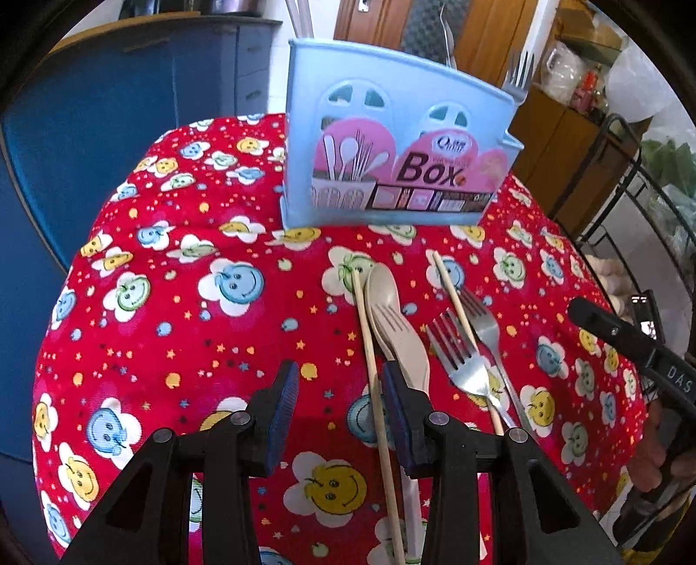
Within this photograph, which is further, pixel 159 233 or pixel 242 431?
pixel 159 233

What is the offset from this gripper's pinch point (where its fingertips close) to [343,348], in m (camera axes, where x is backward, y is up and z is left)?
(-0.015, 0.007, -0.001)

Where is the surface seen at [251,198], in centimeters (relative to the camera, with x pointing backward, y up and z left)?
(-21.8, 8.9, 8.1)

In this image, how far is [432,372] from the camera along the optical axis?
0.466ft

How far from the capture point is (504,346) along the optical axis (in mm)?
163

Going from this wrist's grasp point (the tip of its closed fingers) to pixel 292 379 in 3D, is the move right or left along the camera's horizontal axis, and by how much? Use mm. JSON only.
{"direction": "left", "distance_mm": 21}

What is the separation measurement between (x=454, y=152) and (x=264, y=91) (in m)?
1.31

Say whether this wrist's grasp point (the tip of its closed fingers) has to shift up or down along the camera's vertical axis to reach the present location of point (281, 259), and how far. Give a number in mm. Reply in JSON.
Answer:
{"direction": "up", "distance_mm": 58}

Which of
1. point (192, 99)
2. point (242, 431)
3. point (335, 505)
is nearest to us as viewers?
point (242, 431)

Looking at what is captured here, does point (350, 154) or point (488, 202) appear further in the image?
point (488, 202)

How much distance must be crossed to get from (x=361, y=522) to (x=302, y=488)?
3.3 cm

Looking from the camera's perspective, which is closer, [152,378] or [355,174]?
[152,378]

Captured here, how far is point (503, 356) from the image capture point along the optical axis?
15.8 centimetres

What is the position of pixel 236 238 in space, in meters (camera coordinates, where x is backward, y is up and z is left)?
(-0.185, 0.044, 0.078)

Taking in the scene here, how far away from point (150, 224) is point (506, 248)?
320 millimetres

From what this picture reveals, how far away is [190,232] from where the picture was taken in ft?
0.59

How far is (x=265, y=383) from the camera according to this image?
12.8cm

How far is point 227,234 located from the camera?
7.25 inches

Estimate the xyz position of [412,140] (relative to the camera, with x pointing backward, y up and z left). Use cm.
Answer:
(-14.1, 9.7, -4.3)

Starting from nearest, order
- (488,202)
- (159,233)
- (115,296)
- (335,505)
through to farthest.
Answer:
1. (335,505)
2. (115,296)
3. (159,233)
4. (488,202)

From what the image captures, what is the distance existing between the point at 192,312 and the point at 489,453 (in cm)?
15.3

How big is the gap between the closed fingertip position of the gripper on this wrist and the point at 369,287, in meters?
0.05

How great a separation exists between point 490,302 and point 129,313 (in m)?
0.25

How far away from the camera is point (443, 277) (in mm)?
182

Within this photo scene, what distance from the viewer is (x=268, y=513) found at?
89 mm

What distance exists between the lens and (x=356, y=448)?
115mm

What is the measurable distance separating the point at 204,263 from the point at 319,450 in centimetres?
12.7
